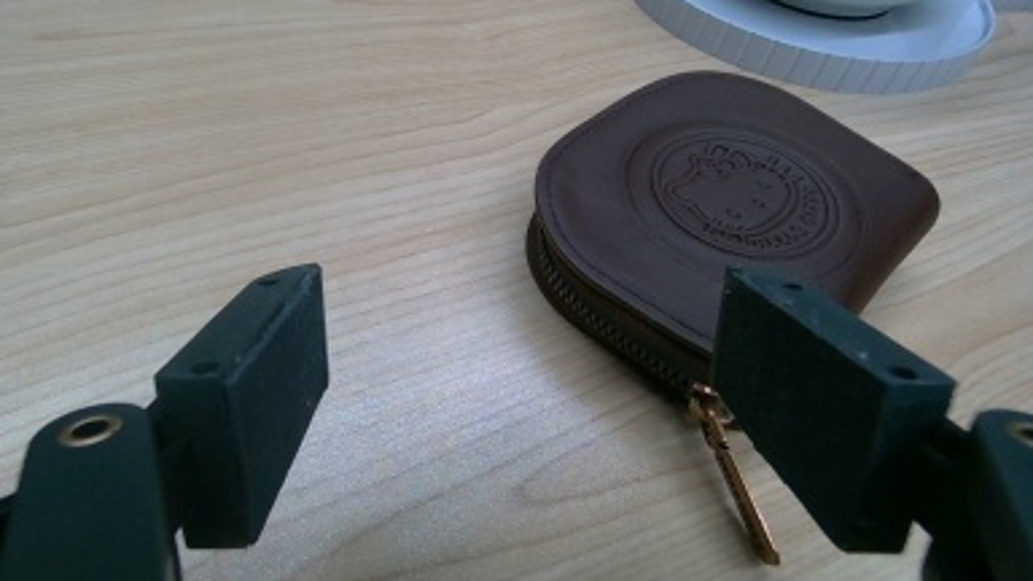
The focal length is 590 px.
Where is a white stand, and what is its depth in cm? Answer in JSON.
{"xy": [907, 49], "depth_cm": 24.3}
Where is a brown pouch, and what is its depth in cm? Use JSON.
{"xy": [708, 181], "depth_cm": 15.8}
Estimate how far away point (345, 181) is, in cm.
18.6
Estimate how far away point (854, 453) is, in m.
0.069
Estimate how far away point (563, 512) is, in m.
0.125
